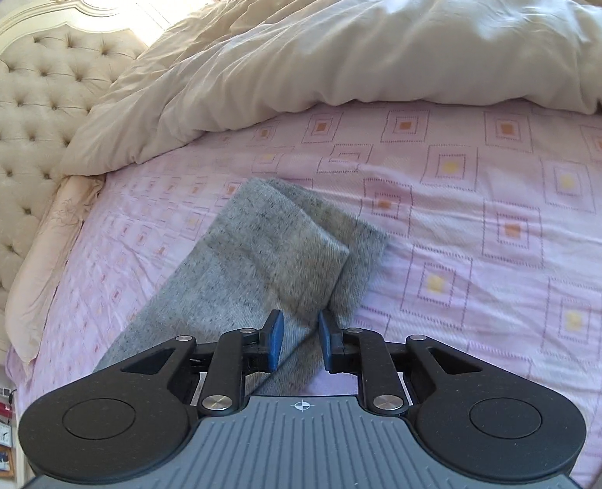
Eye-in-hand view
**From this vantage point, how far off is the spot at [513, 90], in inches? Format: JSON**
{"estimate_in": 5.3}

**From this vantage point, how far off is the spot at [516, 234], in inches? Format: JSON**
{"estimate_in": 4.9}

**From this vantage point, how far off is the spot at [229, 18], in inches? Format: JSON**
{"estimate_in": 18.5}

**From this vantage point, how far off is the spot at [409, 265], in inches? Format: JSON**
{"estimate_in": 6.1}

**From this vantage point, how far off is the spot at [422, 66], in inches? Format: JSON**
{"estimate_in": 6.3}

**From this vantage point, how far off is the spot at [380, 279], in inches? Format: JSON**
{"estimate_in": 6.3}

